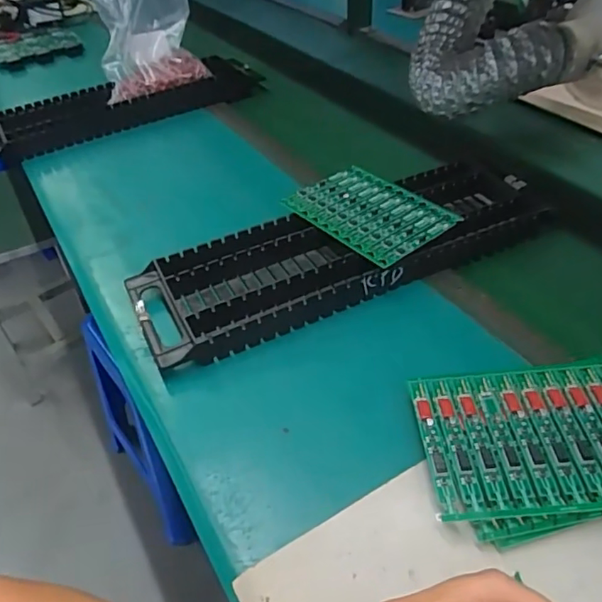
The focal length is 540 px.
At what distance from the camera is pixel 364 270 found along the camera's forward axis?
0.53m

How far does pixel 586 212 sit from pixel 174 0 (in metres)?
0.76

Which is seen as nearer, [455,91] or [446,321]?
[446,321]

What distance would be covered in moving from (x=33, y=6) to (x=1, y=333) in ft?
2.68

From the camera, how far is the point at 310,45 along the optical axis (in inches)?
47.90

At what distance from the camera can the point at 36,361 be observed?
4.640 feet

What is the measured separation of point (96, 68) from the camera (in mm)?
1143

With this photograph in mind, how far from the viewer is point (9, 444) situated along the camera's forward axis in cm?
141.5

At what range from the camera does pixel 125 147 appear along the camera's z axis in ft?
2.75

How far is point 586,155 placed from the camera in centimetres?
76.4

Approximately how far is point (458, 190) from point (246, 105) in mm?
446

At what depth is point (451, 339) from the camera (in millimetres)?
473

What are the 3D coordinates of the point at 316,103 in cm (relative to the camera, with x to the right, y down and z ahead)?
(2.8, -34.0, 93.7)

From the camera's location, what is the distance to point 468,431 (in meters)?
0.40

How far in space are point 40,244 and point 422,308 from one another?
2.989ft

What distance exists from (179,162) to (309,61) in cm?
45.8

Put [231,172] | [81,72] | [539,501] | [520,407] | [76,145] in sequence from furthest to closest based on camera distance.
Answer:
[81,72] → [76,145] → [231,172] → [520,407] → [539,501]

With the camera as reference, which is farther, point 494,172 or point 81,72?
point 81,72

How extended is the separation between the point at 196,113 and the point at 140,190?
224 millimetres

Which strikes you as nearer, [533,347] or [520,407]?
[520,407]

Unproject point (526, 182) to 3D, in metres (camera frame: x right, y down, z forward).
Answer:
(0.269, -0.142, 0.650)

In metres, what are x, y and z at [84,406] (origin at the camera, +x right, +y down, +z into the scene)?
(-0.571, 0.278, 1.434)

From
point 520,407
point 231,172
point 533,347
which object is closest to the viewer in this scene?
point 520,407
